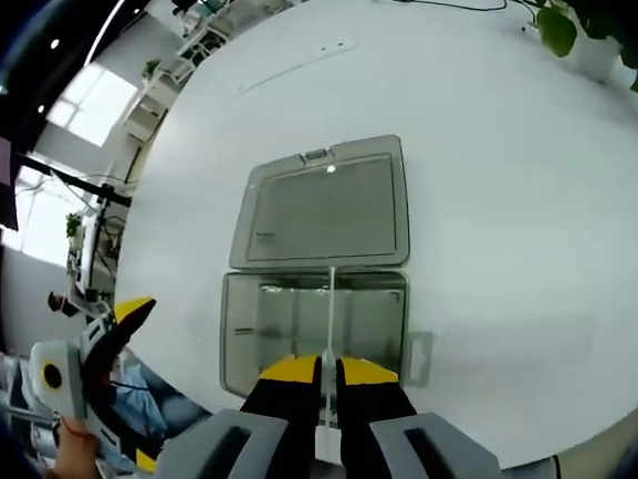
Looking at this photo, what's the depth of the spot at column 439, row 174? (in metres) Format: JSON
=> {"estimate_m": 0.186}
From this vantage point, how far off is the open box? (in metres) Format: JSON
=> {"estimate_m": 0.194}
